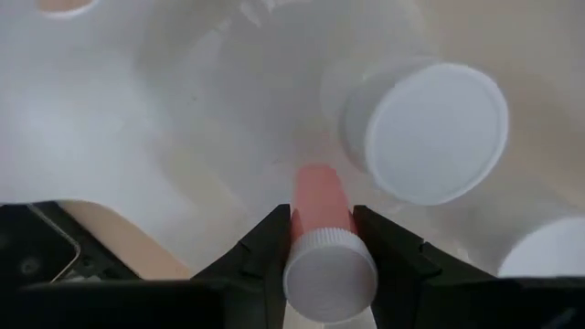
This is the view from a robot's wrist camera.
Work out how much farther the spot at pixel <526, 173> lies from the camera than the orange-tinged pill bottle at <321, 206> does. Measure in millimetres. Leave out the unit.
69
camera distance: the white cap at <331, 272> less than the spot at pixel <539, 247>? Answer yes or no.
Yes.
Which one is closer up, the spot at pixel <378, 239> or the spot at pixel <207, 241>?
spot at pixel <378, 239>
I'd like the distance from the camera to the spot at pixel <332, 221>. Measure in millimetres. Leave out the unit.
87
